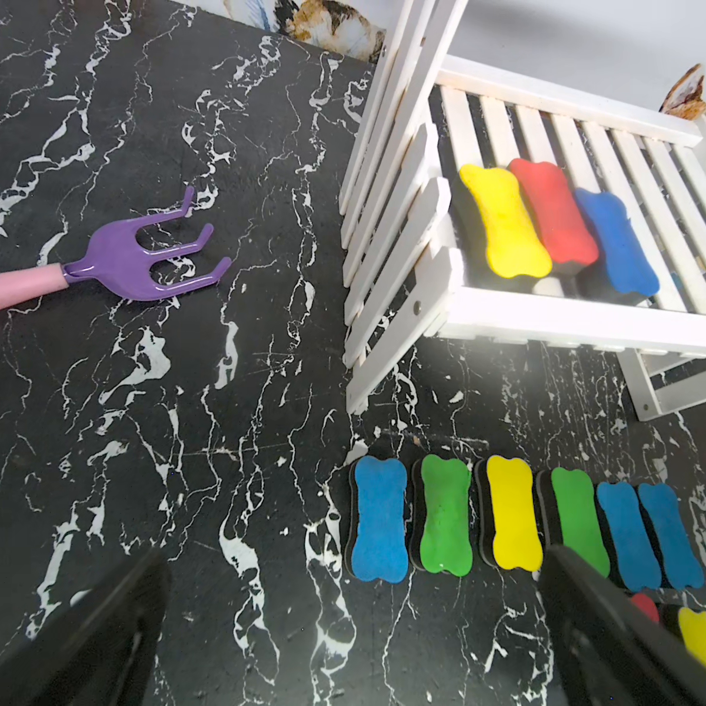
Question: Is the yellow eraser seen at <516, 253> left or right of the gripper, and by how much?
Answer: Best guess: 8.0 centimeters right.

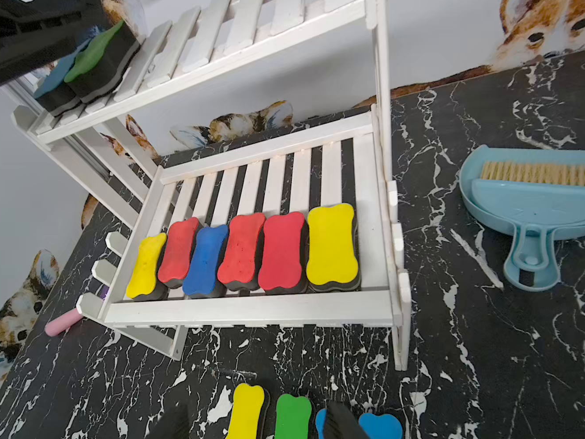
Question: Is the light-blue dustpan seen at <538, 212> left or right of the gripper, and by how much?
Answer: Best guess: 29.1 centimeters right.

